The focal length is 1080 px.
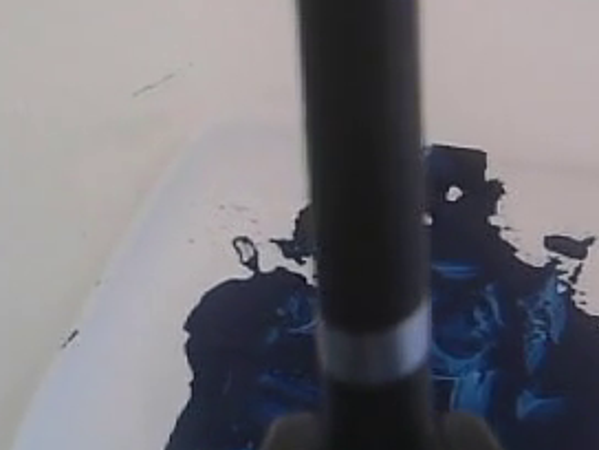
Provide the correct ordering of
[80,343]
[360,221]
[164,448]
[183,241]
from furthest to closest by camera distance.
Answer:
[183,241] > [80,343] > [164,448] > [360,221]

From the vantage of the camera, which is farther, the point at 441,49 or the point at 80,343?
the point at 441,49

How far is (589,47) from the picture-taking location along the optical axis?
59.9 centimetres

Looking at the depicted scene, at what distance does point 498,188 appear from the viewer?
49.7 centimetres

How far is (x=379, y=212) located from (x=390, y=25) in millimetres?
15

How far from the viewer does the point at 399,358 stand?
90 millimetres

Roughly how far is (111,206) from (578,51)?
0.272 m

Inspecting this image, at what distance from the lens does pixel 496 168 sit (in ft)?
1.662

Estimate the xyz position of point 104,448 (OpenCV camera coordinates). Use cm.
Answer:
(-6.9, 7.9, 39.3)

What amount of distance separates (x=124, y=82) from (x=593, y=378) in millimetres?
298

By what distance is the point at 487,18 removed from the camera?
0.624m

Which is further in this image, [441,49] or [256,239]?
[441,49]

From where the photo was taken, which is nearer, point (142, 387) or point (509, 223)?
point (142, 387)

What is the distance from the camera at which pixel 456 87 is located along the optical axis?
1.876 ft

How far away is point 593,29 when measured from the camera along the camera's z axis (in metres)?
0.613

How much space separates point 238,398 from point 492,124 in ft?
0.704

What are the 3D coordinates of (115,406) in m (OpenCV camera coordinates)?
(-0.068, 0.067, 0.408)

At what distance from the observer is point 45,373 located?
0.422 metres

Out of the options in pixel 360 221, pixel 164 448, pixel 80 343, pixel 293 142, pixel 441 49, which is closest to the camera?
pixel 360 221

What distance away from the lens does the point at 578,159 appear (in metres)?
0.520

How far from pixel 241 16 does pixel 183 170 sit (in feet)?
0.506

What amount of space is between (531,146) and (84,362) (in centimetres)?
24.2

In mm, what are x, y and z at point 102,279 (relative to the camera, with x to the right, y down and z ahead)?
(-81, 22, 456)
